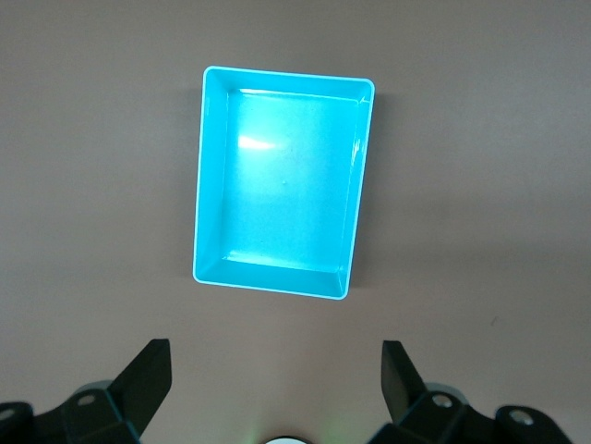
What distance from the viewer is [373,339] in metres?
0.661

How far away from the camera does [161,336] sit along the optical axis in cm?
68.9

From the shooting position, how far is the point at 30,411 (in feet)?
0.359

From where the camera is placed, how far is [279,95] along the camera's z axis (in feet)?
1.955

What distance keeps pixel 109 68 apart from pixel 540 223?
780mm

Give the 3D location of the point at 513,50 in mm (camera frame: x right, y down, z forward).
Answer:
(340, -276, 559)

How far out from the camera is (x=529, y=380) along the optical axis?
65.5cm

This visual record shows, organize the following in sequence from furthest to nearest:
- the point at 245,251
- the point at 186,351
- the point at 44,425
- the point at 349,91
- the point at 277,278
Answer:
the point at 186,351
the point at 245,251
the point at 277,278
the point at 349,91
the point at 44,425

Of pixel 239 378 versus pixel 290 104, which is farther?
pixel 239 378

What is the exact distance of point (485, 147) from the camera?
0.587 meters

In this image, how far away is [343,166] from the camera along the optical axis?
0.609m

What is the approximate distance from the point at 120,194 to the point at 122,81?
194mm

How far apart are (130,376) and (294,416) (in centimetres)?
66.5

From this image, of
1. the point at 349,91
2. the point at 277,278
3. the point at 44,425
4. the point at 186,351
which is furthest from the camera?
the point at 186,351

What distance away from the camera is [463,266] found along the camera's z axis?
625mm

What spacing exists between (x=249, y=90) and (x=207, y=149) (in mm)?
134

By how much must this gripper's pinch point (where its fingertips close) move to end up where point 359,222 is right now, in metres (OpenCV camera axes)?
(0.117, -0.068, 0.460)

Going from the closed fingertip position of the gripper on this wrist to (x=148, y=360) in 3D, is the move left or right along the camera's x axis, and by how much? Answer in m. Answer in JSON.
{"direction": "left", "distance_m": 0.045}

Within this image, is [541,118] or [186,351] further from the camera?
[186,351]

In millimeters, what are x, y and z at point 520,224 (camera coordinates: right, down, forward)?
(378, -3, 605)

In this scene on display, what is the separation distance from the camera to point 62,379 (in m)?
0.721

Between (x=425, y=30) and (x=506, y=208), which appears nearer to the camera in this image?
(x=425, y=30)

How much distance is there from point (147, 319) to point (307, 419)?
36.7 cm

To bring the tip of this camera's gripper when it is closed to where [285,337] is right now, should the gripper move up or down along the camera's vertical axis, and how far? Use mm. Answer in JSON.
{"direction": "down", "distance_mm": 146}

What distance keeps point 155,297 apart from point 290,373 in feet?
0.966

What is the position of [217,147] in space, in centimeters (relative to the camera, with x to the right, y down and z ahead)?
(-13.1, -12.7, 58.0)

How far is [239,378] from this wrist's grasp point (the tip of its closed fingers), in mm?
588
